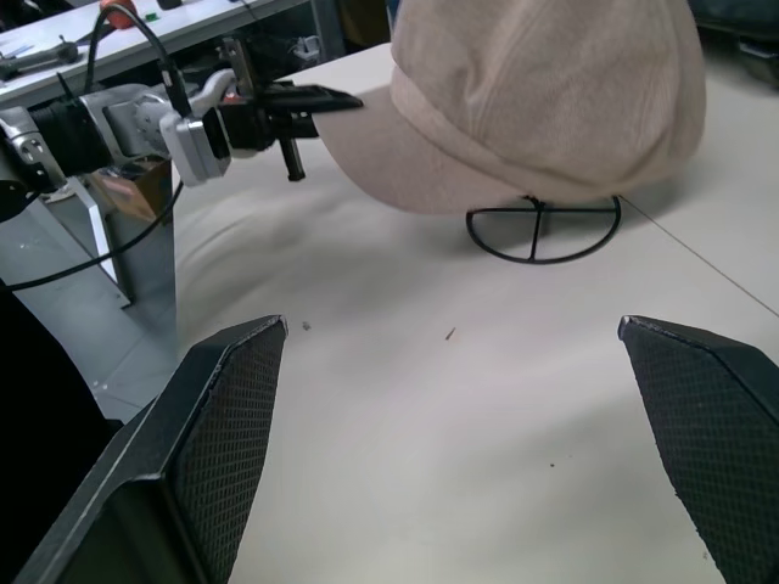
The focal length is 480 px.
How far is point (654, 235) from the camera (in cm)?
35.1
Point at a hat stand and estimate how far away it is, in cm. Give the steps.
Position in the image: (615, 212)
Opposite edges: (468, 232), (616, 230)
Size in pixels = √((616 - 468)² + (232 - 230)²) = 148 px
True size ≈ 11.0 cm
Distance = focal length × true size / size in pixels = 480 × 11.0 / 148 = 35.7 cm
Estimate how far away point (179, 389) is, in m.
0.067
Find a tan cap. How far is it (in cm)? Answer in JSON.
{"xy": [550, 100], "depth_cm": 27.0}
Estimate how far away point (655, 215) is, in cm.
36.5
